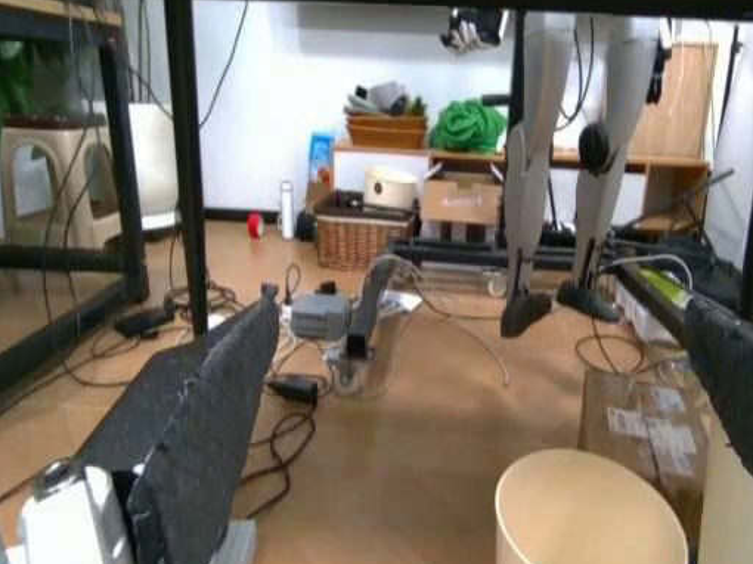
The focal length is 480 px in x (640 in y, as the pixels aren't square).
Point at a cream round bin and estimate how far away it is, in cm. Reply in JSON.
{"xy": [583, 552], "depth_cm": 70.0}
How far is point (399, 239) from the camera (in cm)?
200.6
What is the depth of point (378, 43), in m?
2.517
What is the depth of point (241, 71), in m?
2.580
